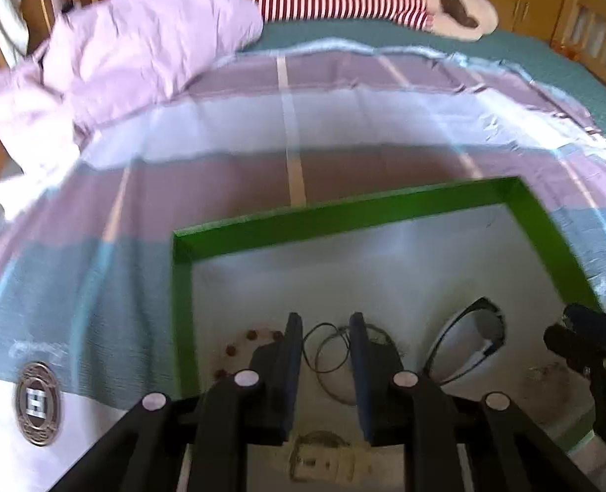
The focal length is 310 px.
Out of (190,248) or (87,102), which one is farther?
(87,102)

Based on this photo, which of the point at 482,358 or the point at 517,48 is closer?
the point at 482,358

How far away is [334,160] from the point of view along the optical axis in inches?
12.43

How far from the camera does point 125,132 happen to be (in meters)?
0.359

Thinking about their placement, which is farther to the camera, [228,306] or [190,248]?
[228,306]

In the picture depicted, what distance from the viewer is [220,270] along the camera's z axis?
21.3cm

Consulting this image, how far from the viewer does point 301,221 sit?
191 mm

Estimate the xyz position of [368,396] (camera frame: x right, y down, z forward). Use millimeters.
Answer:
(17, 39, 71)

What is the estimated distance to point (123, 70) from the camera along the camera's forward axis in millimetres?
343

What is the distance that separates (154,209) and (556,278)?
1.216 ft

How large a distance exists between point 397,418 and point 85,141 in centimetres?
45.4

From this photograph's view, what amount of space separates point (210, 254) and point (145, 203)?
145 millimetres

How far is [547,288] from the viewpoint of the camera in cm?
18.9

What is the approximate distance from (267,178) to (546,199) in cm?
33.1

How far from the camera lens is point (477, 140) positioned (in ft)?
1.118

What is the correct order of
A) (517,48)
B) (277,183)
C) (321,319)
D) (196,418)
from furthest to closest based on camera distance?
(517,48), (277,183), (321,319), (196,418)

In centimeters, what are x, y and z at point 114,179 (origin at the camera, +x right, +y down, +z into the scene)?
(-22.8, -7.9, 31.0)

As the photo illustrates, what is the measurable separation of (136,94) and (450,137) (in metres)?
0.446

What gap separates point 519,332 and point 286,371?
218mm

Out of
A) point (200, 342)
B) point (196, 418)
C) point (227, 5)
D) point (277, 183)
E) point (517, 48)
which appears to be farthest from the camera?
point (517, 48)

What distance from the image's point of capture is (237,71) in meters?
0.456

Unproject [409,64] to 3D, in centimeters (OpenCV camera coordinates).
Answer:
(19.5, -34.6, 47.6)

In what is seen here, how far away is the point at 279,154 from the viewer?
324 mm
